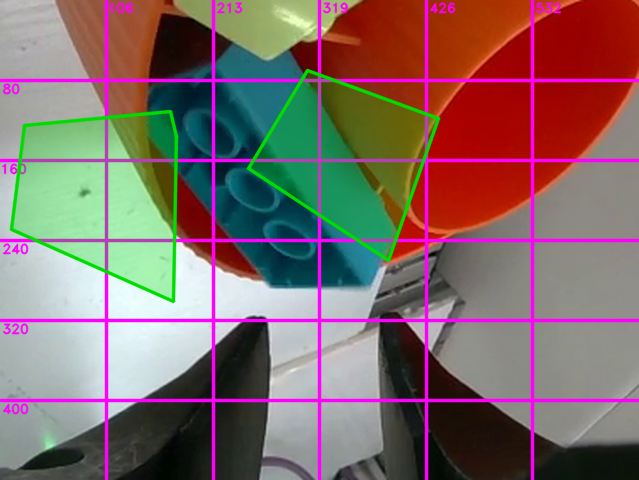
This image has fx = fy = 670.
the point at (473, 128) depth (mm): 173
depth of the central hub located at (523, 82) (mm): 169
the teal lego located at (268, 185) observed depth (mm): 143
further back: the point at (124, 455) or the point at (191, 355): point at (191, 355)
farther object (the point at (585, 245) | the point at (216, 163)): point at (585, 245)
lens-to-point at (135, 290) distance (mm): 315
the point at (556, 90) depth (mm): 163
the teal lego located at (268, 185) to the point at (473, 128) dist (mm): 62
